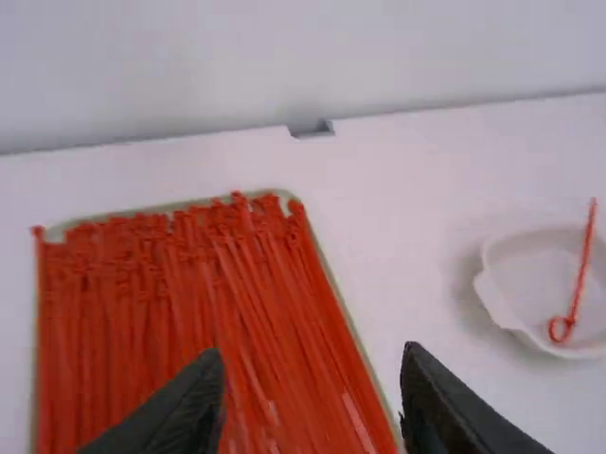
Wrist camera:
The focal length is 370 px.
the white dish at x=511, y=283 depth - 417 millimetres
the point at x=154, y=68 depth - 416 millimetres
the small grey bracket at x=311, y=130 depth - 531 millimetres
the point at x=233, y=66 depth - 446 millimetres
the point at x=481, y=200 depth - 494 millimetres
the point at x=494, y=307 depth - 350 millimetres
